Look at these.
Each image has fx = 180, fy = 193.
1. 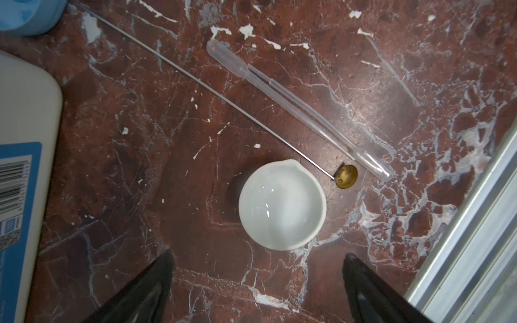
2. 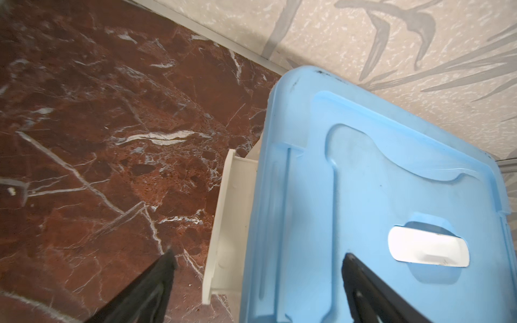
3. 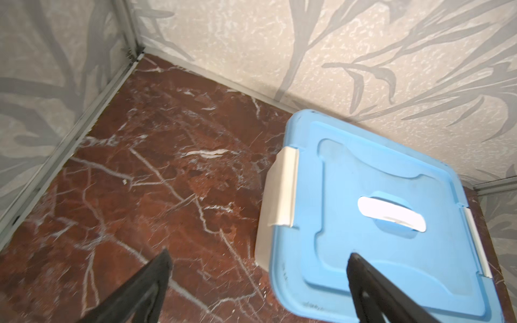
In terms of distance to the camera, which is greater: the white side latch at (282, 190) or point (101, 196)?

Point (101, 196)

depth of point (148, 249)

30.3 cm

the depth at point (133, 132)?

36.4 cm

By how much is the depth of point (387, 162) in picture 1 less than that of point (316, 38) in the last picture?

22.6 cm

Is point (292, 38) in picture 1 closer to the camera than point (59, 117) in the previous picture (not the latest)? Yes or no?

Yes

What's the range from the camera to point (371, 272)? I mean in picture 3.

7.7 cm

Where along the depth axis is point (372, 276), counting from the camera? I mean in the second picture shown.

7.5 cm

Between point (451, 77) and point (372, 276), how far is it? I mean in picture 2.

48.2 cm

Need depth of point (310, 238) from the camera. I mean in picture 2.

11.3 cm

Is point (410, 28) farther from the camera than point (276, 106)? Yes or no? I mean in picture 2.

Yes

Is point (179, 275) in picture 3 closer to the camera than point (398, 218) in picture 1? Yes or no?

No

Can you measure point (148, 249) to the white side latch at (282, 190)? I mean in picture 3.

25.3 cm

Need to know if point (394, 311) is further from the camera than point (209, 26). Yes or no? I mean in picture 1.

No

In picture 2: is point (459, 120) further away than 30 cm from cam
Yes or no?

Yes

